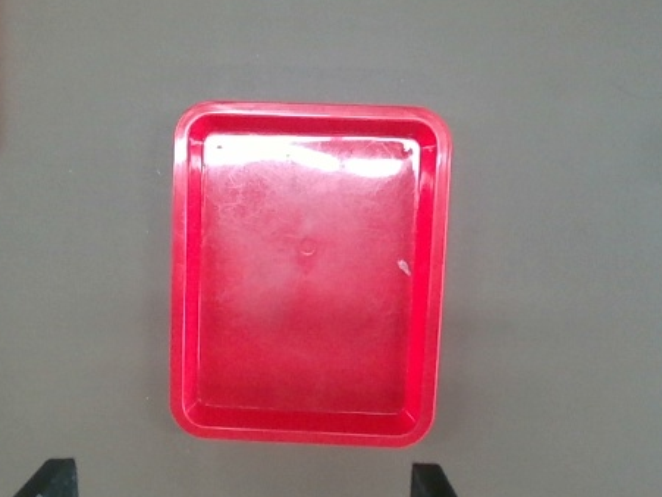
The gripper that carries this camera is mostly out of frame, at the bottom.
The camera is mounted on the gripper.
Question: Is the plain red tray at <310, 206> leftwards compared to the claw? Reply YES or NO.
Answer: NO.

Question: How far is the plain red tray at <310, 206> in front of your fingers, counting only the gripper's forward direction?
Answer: I'd say 42.3cm.

